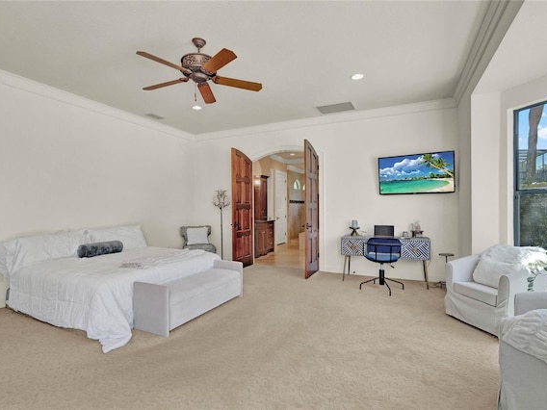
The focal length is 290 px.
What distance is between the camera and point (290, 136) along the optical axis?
20.2 ft

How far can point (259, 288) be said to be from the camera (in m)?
4.68

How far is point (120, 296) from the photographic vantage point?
296 centimetres

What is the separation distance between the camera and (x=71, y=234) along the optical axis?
13.6 feet

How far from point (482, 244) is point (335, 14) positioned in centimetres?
340

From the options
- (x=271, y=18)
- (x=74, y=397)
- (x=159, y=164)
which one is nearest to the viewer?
(x=74, y=397)

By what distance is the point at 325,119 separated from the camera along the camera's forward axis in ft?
18.8

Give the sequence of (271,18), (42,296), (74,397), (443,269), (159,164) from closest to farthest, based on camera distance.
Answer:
(74,397) → (271,18) → (42,296) → (443,269) → (159,164)

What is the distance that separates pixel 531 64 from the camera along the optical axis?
3079 millimetres

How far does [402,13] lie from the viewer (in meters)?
2.68

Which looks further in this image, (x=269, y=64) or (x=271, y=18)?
(x=269, y=64)

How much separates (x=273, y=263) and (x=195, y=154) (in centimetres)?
324

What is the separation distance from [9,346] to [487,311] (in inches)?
184

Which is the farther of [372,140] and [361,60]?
[372,140]

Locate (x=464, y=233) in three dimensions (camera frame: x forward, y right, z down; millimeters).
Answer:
(4469, 2876, 428)

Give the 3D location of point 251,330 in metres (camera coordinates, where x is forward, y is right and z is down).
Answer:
(3.11, -0.23, 1.34)

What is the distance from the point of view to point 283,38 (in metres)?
3.03

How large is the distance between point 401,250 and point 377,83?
102 inches

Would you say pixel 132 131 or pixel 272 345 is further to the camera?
pixel 132 131

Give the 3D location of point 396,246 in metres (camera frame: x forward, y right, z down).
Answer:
(4.38, 1.82, 0.62)

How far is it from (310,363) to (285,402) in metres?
0.54

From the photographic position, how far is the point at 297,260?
279 inches

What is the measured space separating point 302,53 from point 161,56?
1.64m
